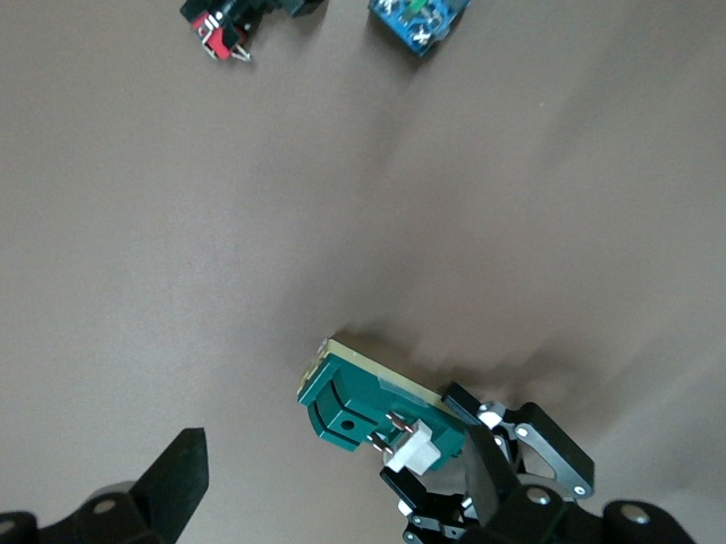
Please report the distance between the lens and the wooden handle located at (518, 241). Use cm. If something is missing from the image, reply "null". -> null
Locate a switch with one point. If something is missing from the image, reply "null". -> (363, 401)
